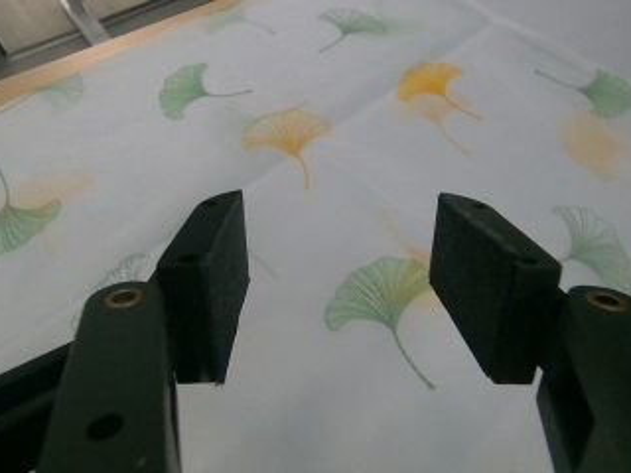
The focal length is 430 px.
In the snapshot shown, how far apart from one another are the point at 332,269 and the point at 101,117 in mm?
181

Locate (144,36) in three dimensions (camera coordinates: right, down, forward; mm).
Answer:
(-128, -150, 318)

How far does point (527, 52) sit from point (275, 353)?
27.8 cm

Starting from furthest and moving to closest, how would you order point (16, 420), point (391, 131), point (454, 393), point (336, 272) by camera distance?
1. point (391, 131)
2. point (336, 272)
3. point (454, 393)
4. point (16, 420)

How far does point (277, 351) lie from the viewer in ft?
0.609

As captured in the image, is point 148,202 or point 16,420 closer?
point 16,420

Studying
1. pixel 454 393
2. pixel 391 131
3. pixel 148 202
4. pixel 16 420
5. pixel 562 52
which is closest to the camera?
pixel 16 420

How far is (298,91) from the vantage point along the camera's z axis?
0.282 metres

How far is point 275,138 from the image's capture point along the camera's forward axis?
0.846 feet

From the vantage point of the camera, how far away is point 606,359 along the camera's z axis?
61mm

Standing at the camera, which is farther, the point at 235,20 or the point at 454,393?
the point at 235,20

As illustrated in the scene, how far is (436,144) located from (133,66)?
0.703 feet

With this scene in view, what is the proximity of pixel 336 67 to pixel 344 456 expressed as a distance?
9.48 inches

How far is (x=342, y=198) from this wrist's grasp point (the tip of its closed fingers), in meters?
0.126

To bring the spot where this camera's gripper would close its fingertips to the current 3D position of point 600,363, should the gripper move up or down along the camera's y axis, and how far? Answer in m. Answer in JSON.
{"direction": "down", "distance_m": 0.023}

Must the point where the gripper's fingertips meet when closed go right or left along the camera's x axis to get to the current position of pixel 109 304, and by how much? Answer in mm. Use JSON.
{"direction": "left", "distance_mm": 39}

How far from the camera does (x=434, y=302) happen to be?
19.7cm

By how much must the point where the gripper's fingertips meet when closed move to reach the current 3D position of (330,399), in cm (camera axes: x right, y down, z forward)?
(0.2, 7.1, 6.6)

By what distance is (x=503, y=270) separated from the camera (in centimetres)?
8.2

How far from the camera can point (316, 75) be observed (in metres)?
0.291

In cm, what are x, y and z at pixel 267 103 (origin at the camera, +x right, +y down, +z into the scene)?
(-3.1, -8.6, 27.6)

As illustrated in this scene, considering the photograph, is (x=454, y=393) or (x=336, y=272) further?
(x=336, y=272)

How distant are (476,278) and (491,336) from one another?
0.013 metres

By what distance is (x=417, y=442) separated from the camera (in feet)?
0.542

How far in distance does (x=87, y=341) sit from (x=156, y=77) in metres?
0.267

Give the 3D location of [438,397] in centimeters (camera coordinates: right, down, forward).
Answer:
(5.0, 6.6, 17.4)

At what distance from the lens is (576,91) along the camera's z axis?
28.1cm
